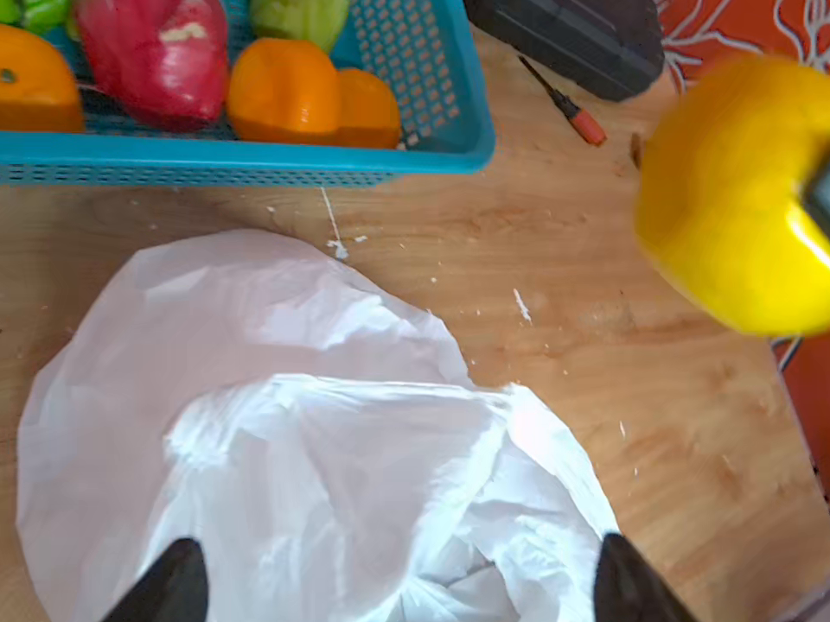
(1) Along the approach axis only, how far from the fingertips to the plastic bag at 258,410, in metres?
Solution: I'd say 0.099 metres.
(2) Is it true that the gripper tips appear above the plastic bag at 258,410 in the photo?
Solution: No.
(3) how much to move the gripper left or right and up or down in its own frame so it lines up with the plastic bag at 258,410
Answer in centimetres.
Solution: Move the gripper 4.7 centimetres to the left and 5.8 centimetres down.
